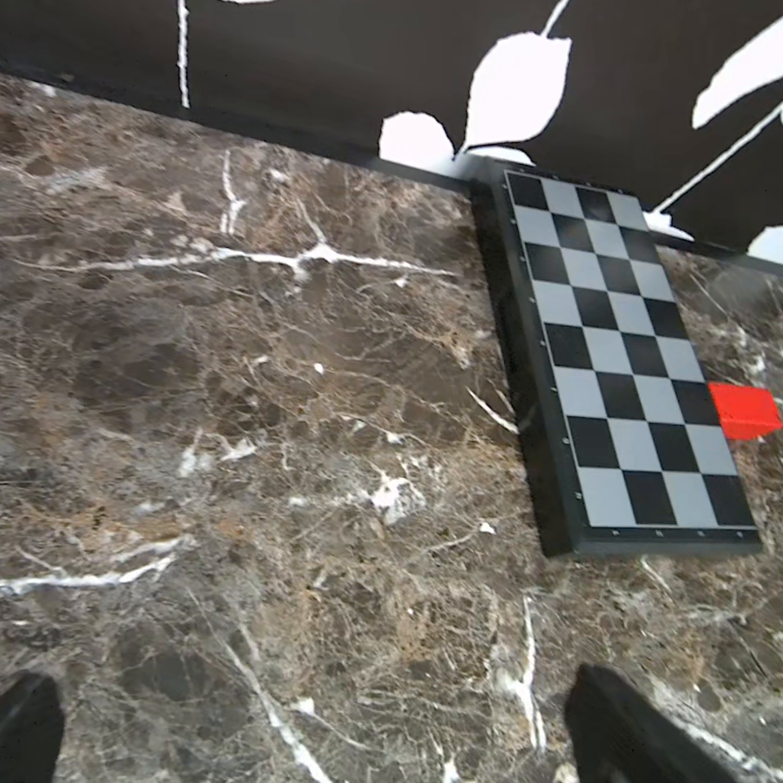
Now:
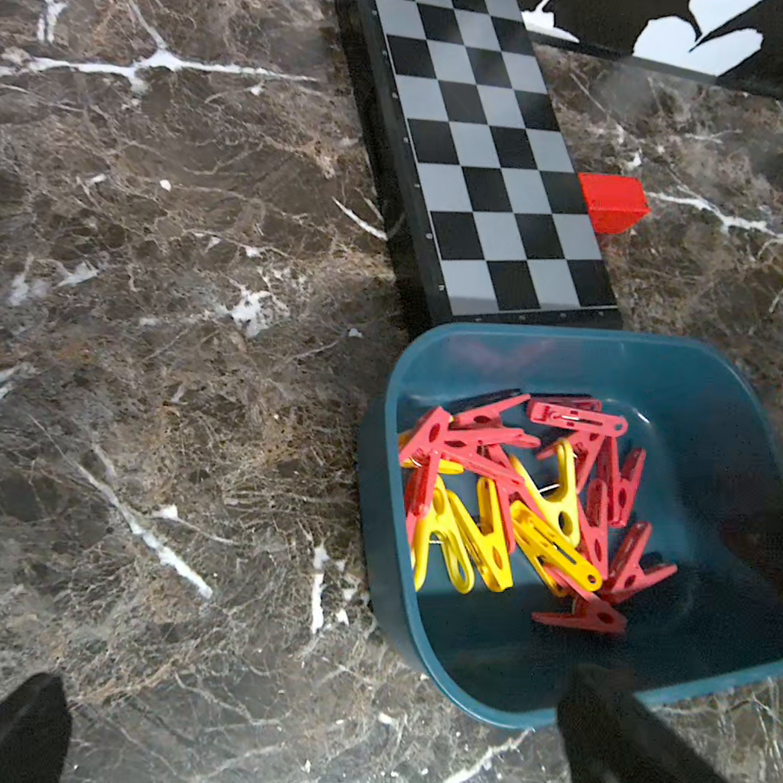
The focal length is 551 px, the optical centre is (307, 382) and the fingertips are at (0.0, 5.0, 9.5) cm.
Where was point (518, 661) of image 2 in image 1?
out of view
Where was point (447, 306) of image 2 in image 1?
[584, 515]
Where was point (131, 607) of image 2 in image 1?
out of view
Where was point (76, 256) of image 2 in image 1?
[238, 432]
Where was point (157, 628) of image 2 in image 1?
out of view
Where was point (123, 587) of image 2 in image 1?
out of view
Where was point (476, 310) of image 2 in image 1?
[613, 522]
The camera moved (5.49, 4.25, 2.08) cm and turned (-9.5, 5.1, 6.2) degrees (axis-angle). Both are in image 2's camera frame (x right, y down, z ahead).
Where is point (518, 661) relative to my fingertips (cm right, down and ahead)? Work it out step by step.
Same point in image 1: out of view, so can't triangulate
Estimated depth ≈ 28.2 cm
Right of the camera ≈ 10.8 cm
Down from the camera ≈ 13.4 cm
Offset = (right, down, depth) − fingertips = (10.8, 13.4, 28.2) − (0.0, 5.0, 9.5) = (10.8, 8.4, 18.7) cm
Between the fingers? no
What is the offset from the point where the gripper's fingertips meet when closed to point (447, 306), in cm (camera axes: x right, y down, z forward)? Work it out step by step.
Same point in image 1: (584, 515)
Lens distortion: small, but non-square pixels can throw off triangulation
Estimated depth ≈ 31.7 cm
Right of the camera ≈ 8.1 cm
Down from the camera ≈ -4.1 cm
Offset = (right, down, depth) − fingertips = (8.1, -4.1, 31.7) − (0.0, 5.0, 9.5) = (8.1, -9.1, 22.2) cm
Between the fingers? no
